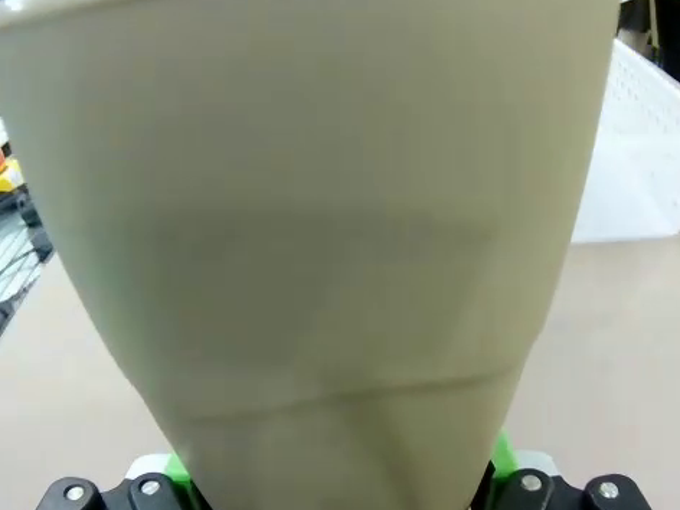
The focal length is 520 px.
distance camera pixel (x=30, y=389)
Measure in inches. 10.0
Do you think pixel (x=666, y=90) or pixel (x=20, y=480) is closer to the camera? pixel (x=20, y=480)
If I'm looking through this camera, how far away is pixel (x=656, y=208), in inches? 10.5
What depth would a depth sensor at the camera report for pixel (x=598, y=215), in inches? 10.8
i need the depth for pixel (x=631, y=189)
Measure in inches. 10.1
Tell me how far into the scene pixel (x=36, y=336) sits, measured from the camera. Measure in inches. 11.4
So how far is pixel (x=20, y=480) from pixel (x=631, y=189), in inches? 13.9
